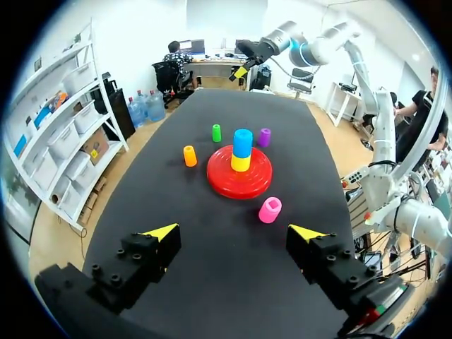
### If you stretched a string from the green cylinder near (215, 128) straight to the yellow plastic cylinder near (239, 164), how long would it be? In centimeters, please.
Straight line: 16.3cm.

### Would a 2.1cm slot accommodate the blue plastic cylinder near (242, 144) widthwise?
No

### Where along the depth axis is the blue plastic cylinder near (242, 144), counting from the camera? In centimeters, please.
Roughly 30.5cm.

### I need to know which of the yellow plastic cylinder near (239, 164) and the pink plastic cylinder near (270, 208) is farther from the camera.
I'd go with the yellow plastic cylinder.

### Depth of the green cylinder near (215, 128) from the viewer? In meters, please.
Around 0.441m.

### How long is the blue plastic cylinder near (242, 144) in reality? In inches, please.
I'd say 2.4in.

